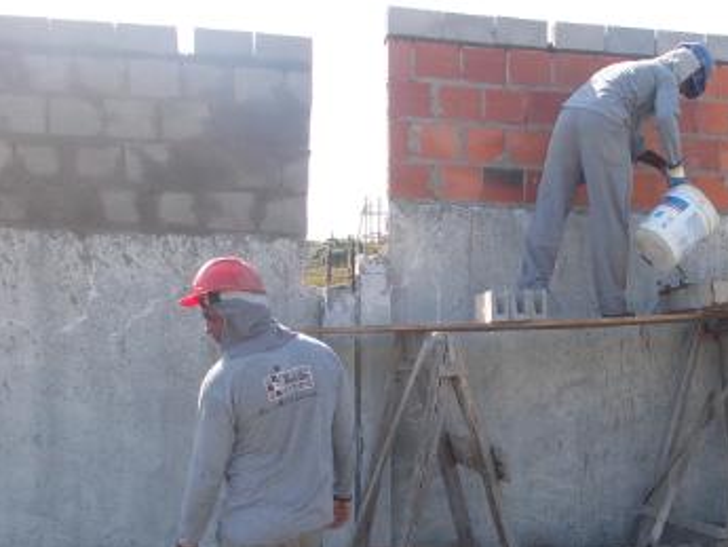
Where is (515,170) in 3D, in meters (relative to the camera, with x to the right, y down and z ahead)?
(0.76, -0.51, 5.81)

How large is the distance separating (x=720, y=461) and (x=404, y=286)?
75.1 inches

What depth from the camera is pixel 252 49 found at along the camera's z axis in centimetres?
570

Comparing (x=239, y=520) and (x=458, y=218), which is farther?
(x=458, y=218)

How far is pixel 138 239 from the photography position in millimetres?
5612

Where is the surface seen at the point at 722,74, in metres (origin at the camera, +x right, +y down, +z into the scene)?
(1.87, -1.04, 6.00)

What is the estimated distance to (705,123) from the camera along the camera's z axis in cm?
595

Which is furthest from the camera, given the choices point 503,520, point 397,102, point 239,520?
point 397,102

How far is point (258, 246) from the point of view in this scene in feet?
18.5

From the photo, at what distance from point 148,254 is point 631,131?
2.33m

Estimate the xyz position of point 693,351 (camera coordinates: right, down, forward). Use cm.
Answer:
(163, 38, 560)

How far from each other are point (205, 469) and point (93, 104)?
2.30 meters

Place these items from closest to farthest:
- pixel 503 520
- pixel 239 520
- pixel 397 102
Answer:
pixel 239 520, pixel 503 520, pixel 397 102

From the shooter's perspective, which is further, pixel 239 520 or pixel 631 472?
pixel 631 472

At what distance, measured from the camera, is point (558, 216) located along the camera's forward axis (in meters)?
5.50

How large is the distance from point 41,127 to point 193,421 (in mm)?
1481

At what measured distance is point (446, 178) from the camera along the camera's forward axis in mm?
5746

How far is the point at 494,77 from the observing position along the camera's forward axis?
5805 millimetres

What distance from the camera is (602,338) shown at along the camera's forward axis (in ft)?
18.9

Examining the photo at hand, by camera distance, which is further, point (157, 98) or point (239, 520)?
point (157, 98)

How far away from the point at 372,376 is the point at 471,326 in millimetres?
692

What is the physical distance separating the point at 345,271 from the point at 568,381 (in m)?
1.30

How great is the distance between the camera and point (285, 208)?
5.66 meters
